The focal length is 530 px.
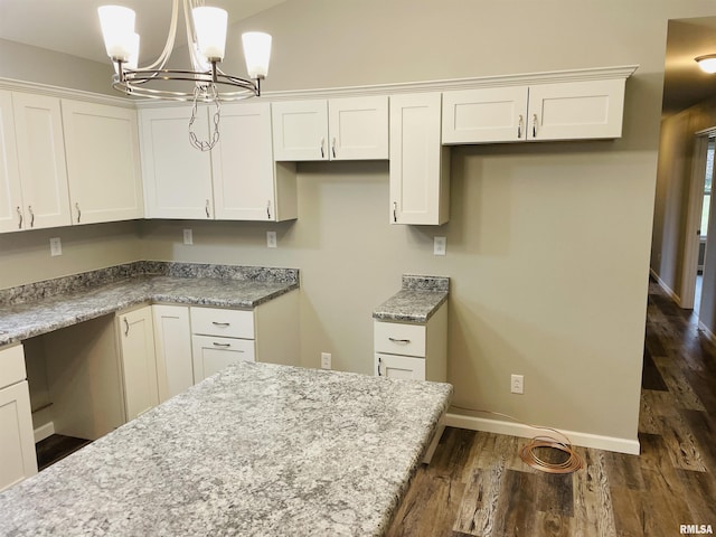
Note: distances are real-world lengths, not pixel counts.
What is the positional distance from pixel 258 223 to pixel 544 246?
1943 mm

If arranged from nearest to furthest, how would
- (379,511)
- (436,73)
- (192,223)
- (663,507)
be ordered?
1. (379,511)
2. (663,507)
3. (436,73)
4. (192,223)

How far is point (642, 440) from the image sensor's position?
10.9 ft

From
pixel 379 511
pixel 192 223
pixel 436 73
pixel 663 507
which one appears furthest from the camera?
pixel 192 223

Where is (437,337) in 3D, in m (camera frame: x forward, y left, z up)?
(3.20, -0.48, -0.42)

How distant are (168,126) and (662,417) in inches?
154

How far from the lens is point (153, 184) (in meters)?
3.68

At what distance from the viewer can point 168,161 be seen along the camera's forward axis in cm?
362

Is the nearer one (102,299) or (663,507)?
(663,507)

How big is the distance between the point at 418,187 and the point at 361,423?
72.3 inches

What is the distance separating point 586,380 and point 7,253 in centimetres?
355

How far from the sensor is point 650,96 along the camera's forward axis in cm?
289

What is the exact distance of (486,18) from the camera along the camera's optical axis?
3.10m

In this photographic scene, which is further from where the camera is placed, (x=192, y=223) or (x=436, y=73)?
(x=192, y=223)

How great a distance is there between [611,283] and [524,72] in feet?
4.38

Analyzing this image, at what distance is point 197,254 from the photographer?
4004mm

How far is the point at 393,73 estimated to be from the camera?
333cm

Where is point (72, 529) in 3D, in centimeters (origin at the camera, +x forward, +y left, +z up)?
(109, 59, -54)

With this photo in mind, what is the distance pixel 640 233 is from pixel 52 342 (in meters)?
3.63

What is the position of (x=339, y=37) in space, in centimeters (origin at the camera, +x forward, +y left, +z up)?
(340, 12, 148)

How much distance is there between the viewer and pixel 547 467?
9.94 feet

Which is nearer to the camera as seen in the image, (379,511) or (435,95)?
(379,511)

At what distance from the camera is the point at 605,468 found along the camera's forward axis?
3.03m
